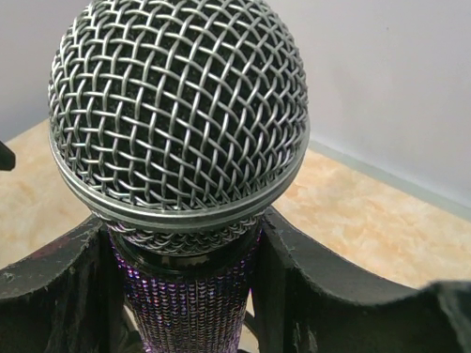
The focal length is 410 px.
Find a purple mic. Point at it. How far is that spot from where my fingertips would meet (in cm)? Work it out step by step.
Where the fingertips would meet: pixel (190, 203), depth ≈ 14.9 cm
Purple mic: pixel (179, 98), depth ≈ 7.0 cm
Forward = object depth - fingertip depth = 7.0 - 14.9 = -7.9 cm
Right of the fingertips ≈ 0.0 cm
Down from the fingertips ≈ -2.9 cm
Distance = sqrt(forward^2 + right^2 + down^2) = sqrt((-7.9)^2 + 0.0^2 + (-2.9)^2) = 8.4 cm
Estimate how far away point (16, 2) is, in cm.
70.0
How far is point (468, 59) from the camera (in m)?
0.409
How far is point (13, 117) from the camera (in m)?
0.774
